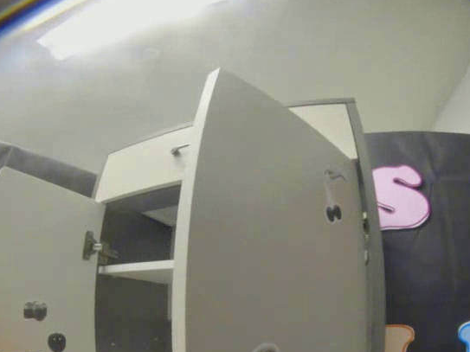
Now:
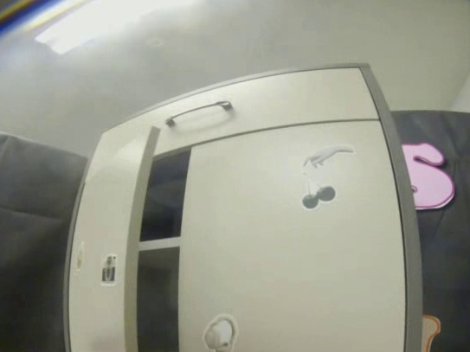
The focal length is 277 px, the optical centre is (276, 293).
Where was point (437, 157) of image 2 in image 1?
[415, 179]
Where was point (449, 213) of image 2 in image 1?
[424, 231]
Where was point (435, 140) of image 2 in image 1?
[414, 162]
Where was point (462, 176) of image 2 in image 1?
[438, 196]
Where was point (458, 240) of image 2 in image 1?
[430, 255]
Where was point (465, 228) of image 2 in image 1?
[438, 245]
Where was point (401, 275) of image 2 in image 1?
[366, 293]
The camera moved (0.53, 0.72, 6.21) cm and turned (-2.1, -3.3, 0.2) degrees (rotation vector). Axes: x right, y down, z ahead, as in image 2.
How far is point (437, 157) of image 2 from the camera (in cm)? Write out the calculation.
In image 1: (415, 179)
Lens distortion: too large to triangulate
Depth ≈ 55.9 cm
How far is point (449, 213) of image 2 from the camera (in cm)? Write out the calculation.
In image 1: (424, 231)
Lens distortion: too large to triangulate
Depth ≈ 54.8 cm
